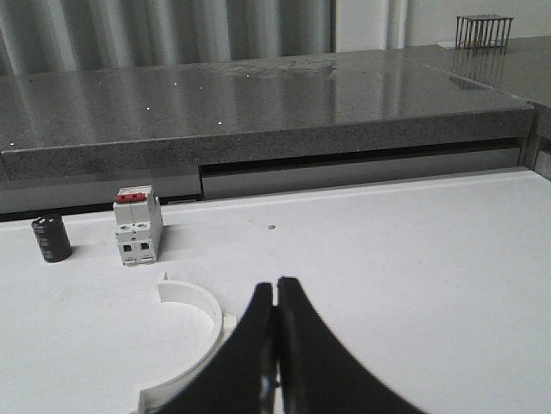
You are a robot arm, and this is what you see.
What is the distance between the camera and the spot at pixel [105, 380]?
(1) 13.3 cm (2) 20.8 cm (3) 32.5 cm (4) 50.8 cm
(3)
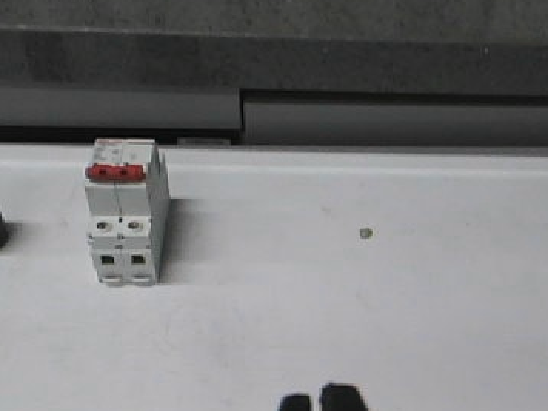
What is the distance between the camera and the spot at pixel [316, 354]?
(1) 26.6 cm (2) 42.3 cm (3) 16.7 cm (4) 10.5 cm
(2)
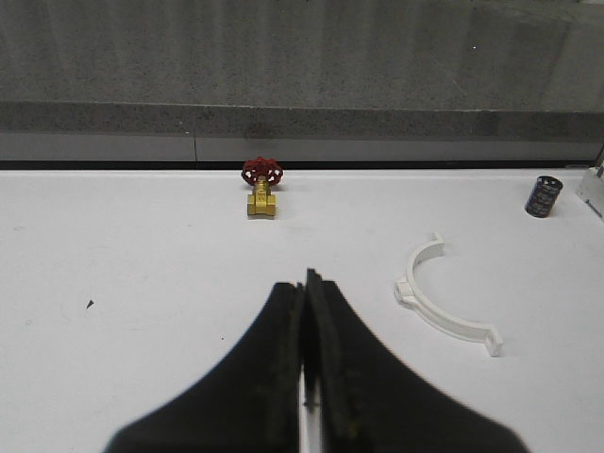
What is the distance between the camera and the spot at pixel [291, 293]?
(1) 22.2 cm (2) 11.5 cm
(2)
